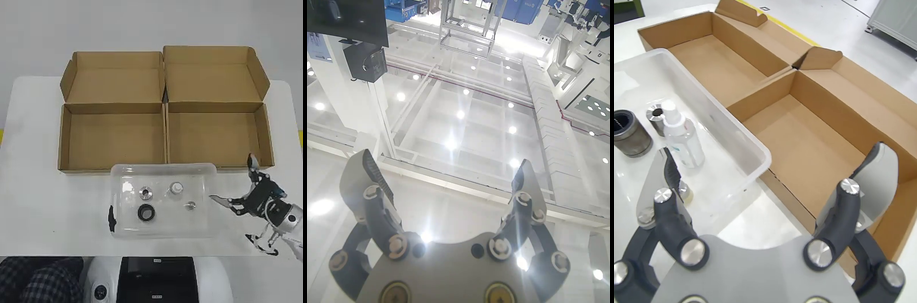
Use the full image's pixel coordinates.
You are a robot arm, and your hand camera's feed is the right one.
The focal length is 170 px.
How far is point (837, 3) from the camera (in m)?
2.86
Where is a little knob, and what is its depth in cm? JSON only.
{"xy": [686, 195], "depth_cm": 25.4}
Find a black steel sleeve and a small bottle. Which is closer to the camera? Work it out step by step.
Black steel sleeve: pixel (626, 131), depth ~ 24.2 cm
Small bottle: pixel (682, 136), depth ~ 21.6 cm
Depths: 21.6 < 24.2
Answer: small bottle
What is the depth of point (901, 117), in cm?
43.3
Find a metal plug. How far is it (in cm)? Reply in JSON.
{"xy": [656, 116], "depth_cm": 28.6}
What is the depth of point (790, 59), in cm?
42.1
